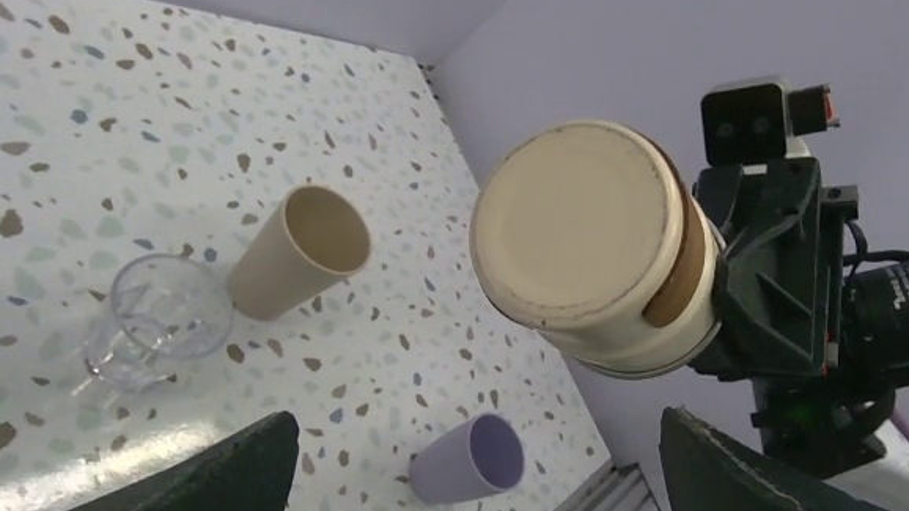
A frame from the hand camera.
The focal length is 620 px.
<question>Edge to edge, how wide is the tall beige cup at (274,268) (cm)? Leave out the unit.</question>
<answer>7.3</answer>
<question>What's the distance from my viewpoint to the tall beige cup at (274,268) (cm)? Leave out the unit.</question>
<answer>51.1</answer>
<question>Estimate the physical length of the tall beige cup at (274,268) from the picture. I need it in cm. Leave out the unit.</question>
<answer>13.8</answer>
